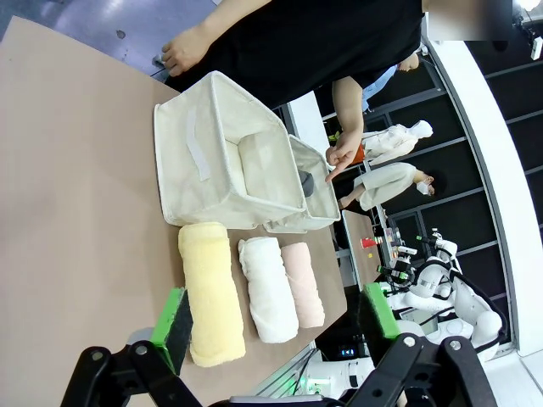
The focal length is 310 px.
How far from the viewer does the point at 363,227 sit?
8.139 ft

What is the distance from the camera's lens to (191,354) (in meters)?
0.413

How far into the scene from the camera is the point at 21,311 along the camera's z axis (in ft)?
0.732

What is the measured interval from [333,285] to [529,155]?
13.694 feet

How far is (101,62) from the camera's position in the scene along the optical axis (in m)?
0.403

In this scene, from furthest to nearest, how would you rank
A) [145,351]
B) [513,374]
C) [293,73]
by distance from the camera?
[513,374] → [293,73] → [145,351]

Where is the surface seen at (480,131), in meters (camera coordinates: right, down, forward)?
(2.955, -1.092, 3.543)

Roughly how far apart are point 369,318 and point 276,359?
0.570 metres

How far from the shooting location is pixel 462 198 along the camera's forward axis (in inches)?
151.01

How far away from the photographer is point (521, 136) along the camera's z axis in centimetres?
327.9

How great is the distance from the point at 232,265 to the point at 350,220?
69.75 inches

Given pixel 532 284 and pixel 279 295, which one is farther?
pixel 532 284

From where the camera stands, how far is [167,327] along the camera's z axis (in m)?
0.111

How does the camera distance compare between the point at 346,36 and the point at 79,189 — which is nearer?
the point at 79,189

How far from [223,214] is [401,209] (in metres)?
4.276

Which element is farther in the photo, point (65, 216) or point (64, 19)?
point (64, 19)

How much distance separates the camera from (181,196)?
454 mm

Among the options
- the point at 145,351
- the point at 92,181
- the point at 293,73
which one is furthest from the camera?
the point at 293,73

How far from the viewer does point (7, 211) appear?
0.237 metres

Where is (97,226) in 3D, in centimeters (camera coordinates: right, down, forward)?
(-21.8, 2.3, 34.4)

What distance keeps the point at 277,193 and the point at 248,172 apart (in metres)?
0.091

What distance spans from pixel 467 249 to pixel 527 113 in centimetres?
227.1

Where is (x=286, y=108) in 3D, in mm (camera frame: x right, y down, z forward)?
(70, -454, 1354)
